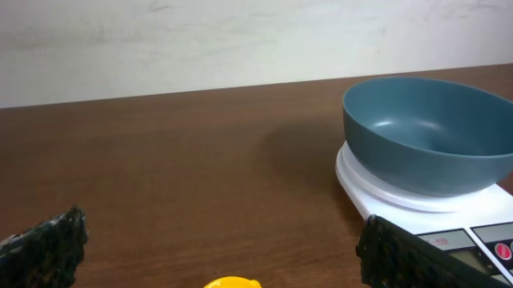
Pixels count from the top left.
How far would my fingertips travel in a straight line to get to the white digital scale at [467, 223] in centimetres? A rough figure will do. Roughly 29 cm.
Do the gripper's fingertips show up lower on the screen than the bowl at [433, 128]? Yes.
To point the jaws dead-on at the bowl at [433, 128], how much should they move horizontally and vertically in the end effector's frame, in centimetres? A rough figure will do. You'd move 25 cm right and 9 cm down.
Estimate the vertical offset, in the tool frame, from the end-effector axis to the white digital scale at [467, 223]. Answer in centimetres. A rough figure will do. You'd move 13 cm down.
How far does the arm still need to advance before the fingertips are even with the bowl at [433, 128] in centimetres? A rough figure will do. It's 25 cm.
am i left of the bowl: yes
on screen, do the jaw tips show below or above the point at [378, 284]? The jaw tips appear above the point at [378, 284] in the 2D image.
